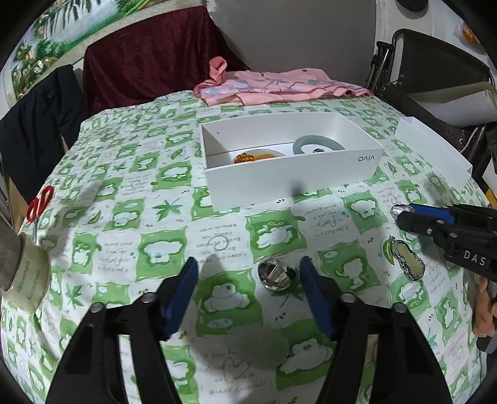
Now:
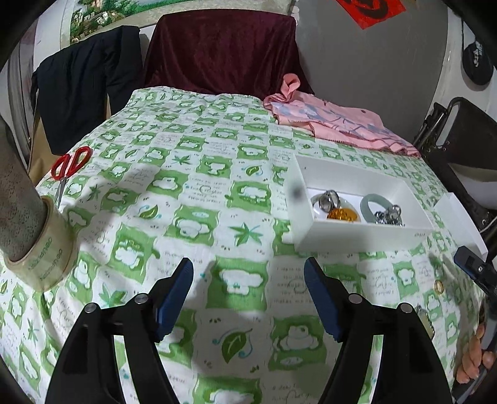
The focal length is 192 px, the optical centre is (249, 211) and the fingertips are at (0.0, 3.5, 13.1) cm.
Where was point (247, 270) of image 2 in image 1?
[167, 240]
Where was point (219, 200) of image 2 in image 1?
[146, 188]
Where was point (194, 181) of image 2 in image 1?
[127, 180]
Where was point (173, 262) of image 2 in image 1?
[111, 250]
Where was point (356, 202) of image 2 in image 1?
[288, 149]
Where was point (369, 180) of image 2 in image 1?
[300, 123]
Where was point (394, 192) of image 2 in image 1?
[333, 127]
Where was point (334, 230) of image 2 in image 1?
[241, 174]
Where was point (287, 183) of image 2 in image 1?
[203, 152]
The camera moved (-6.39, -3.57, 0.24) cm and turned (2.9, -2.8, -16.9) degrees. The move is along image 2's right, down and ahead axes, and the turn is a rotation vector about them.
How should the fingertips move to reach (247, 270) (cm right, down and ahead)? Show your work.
In image 1: (167, 240)
Lens distortion: too large to triangulate
Estimated depth ≈ 14.7 cm
Right of the camera ≈ -0.1 cm
Down from the camera ≈ 4.7 cm
From the fingertips = (right, down, depth) - fingertips = (-0.1, 4.7, 14.7) - (0.0, 3.5, 13.1) = (-0.1, 1.2, 1.6) cm
Is that point where the fingertips would close? maybe
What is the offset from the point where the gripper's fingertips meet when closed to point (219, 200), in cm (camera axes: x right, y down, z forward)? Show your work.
In image 1: (146, 188)
Lens distortion: too large to triangulate
Estimated depth ≈ 19.5 cm
Right of the camera = (x - centre x) * depth / focal length = (219 - 249) * 19.5 / 192 = -3.0 cm
Down from the camera = (y - centre y) * depth / focal length = (200 - 211) * 19.5 / 192 = -1.1 cm
From the fingertips = (right, down, depth) - fingertips = (-3.0, -1.1, 19.5) - (0.0, 3.5, 13.1) = (-3.0, -4.6, 6.4) cm
Is that point where the fingertips would close? no
